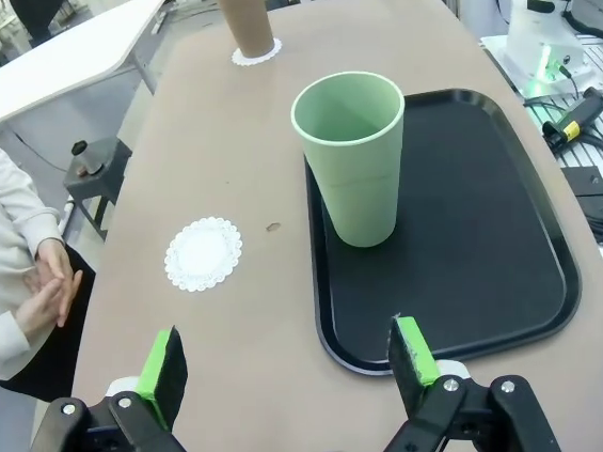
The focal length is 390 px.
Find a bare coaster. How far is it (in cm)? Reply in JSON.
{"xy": [203, 254], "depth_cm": 43.8}
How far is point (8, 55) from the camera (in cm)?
408.4
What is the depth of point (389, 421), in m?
0.278
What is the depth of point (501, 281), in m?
0.318
